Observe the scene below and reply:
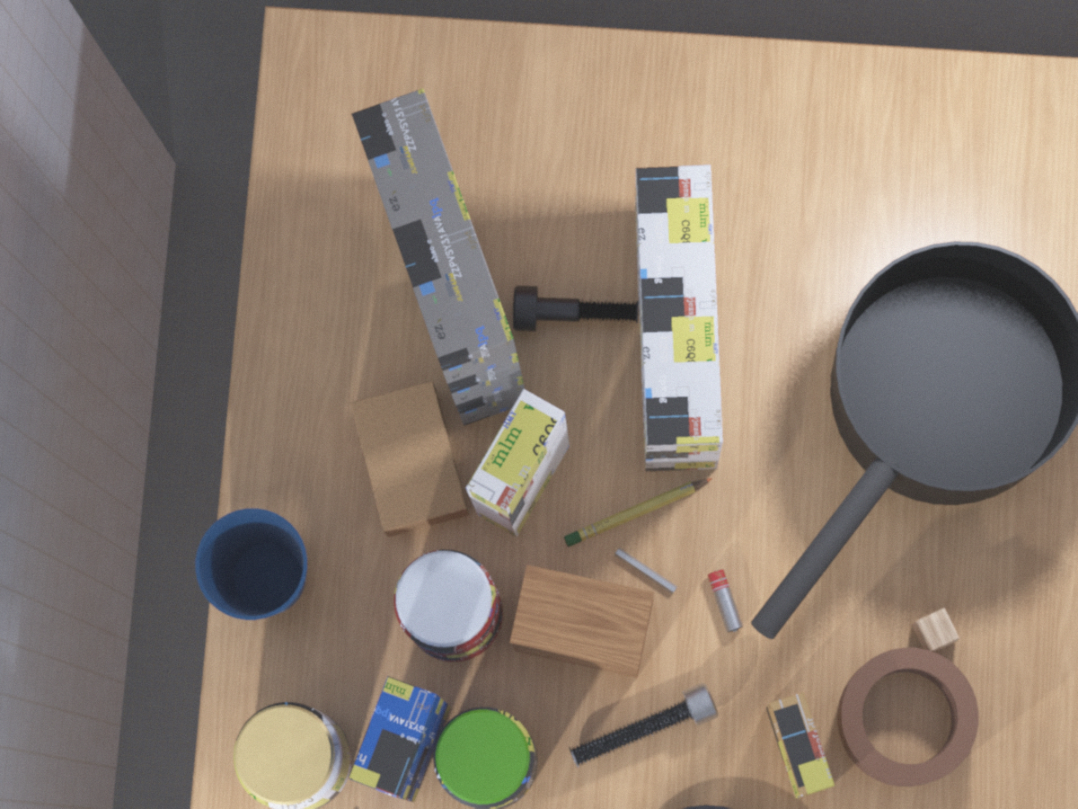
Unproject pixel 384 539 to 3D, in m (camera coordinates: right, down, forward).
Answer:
(-0.128, 0.112, 2.339)

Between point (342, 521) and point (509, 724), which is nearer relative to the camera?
point (509, 724)

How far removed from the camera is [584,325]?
236.2 centimetres

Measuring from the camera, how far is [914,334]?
2348 mm

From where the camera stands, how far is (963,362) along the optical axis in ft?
7.687

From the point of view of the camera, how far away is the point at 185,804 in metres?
2.948

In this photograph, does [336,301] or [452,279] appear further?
[336,301]

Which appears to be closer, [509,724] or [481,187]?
[509,724]

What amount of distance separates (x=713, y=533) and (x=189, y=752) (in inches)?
33.30

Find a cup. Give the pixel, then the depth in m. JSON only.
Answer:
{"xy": [251, 564], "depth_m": 2.336}

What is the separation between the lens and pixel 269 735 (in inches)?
86.56

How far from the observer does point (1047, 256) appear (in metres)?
2.359

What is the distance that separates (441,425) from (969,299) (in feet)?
1.480

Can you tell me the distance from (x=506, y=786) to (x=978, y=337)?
1.796ft

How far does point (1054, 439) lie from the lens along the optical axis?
2.304 m

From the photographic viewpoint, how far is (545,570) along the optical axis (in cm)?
223.3

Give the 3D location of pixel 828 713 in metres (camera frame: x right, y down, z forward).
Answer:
(0.236, 0.251, 2.305)

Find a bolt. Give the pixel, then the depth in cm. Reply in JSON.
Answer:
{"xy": [563, 309], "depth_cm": 233.6}

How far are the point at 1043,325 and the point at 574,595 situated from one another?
0.458m
